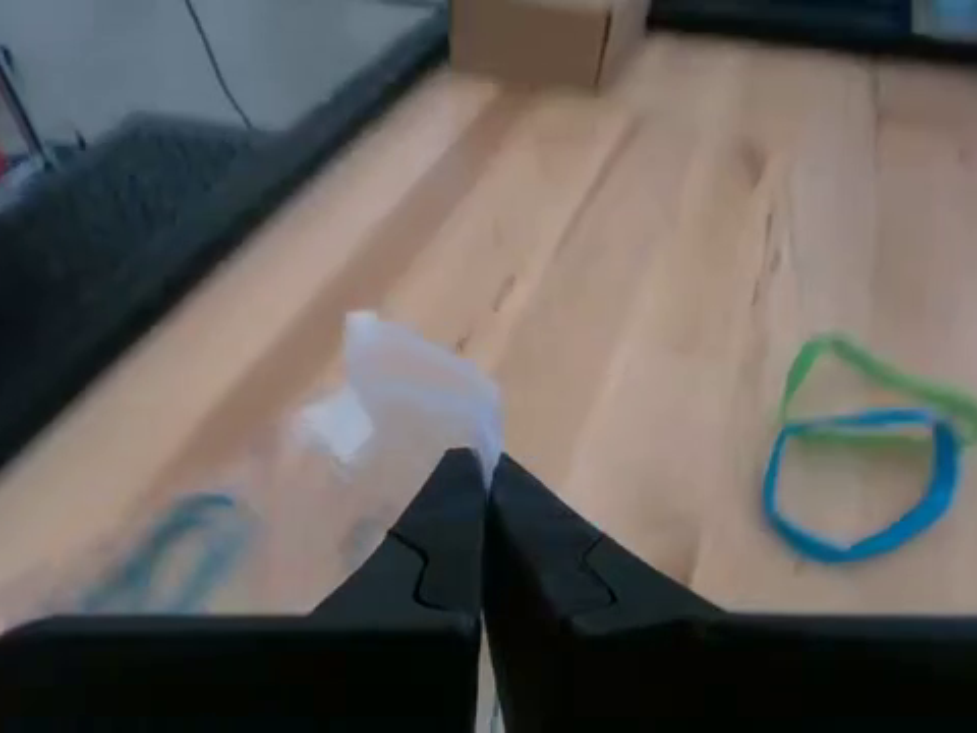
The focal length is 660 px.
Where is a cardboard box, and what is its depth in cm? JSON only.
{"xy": [530, 41], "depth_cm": 40.6}
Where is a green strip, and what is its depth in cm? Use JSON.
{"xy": [961, 408], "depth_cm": 23.3}
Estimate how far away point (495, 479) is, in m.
0.091
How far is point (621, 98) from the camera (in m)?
0.407
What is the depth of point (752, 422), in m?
0.233
